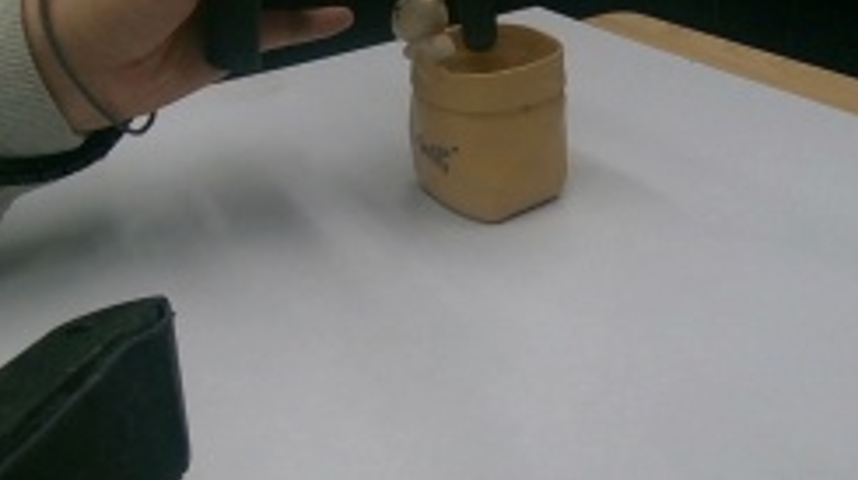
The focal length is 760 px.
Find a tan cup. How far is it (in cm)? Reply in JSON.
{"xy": [492, 92], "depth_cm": 33.6}
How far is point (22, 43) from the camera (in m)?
0.311
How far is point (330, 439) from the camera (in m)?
0.259
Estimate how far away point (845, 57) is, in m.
1.393
